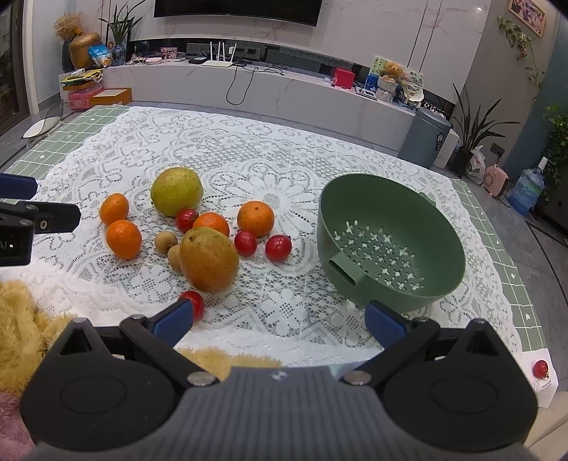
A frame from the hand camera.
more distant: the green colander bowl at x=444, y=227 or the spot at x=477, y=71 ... the spot at x=477, y=71
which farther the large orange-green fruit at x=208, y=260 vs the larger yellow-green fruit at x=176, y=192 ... the larger yellow-green fruit
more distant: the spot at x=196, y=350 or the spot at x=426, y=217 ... the spot at x=426, y=217
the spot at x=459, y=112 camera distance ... 1.582 meters
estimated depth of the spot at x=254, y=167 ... 0.463 meters
